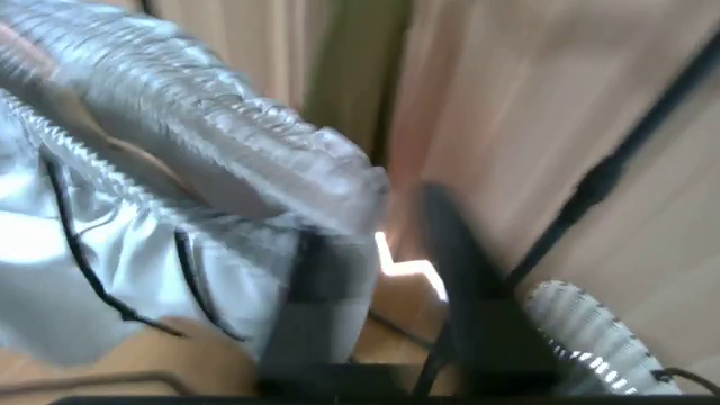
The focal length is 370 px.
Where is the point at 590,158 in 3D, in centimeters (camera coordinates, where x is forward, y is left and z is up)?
(70.2, -44.9, 8.6)

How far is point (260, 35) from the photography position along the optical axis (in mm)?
843

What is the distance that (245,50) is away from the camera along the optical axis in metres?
0.885

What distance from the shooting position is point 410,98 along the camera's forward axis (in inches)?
30.24

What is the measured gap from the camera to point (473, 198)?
2.940 feet

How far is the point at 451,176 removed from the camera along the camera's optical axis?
872mm

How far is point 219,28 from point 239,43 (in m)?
0.052

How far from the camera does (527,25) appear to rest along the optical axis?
59.3cm

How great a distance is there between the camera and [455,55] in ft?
2.200

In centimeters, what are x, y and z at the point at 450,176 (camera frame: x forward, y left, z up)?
(87.4, -22.2, 6.3)

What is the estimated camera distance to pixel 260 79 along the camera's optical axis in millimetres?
941

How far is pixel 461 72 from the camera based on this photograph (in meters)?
0.688

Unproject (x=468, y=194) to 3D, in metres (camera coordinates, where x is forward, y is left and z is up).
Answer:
(0.890, -0.270, 0.020)
